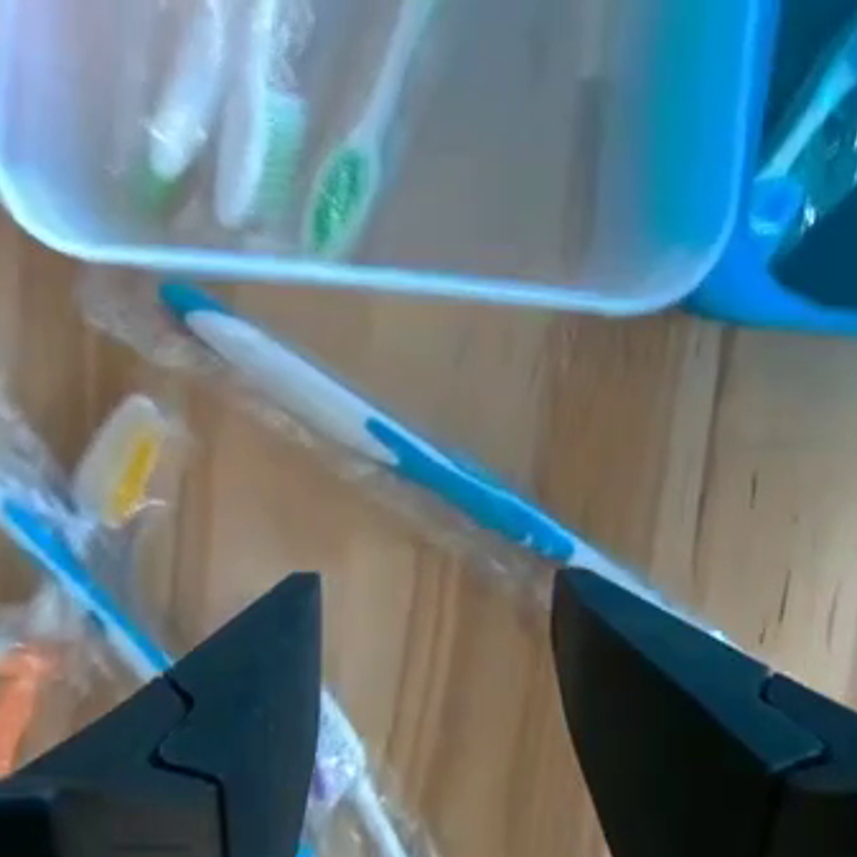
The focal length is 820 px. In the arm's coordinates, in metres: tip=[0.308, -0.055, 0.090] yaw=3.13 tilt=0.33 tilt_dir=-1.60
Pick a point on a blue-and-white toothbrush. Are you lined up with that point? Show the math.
Blue-and-white toothbrush: at (370, 441)
Where the gripper would land: (413, 521)
Gap right in the image ≈ -0.010 m
Gap up in the image ≈ 0.020 m
Image right, in the arm's axes = (cos(yaw), sin(yaw)) = (cos(3.13), sin(3.13)) = (-1.000, 0.012)
Image up, in the arm's axes = (-sin(yaw), cos(yaw)) = (-0.012, -1.000)
Move = gap right · image right + gap up · image up = -0.010 · (-1.000, 0.012) + 0.020 · (-0.012, -1.000) = (0.010, -0.020) m
Target = tip + move = (0.308, -0.055) + (0.010, -0.020) = (0.318, -0.075) m
Distance to move = √(0.010² + (-0.020)²) = 0.022 m
Lined up (within 0.02 m)? 0.022 ≥ 0.02, so no
